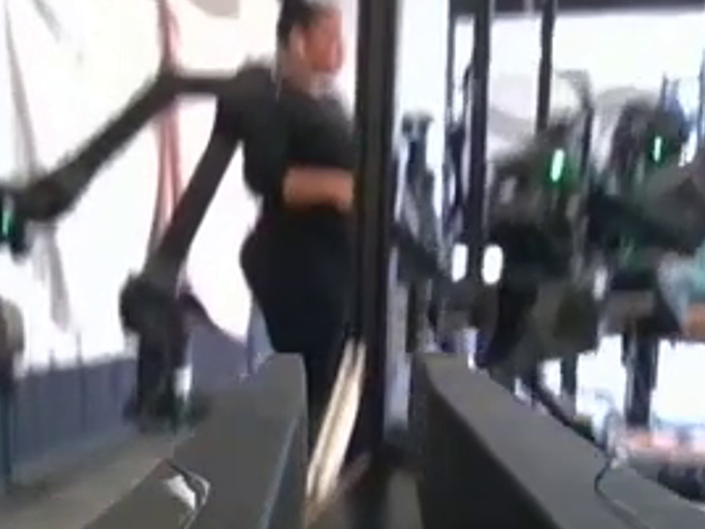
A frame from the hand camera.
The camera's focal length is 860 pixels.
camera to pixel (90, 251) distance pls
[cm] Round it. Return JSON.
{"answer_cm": 322}
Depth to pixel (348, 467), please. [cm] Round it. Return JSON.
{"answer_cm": 82}
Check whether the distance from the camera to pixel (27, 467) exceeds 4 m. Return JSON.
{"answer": false}
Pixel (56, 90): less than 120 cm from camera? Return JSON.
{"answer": false}
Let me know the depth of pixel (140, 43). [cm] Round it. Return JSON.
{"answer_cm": 328}
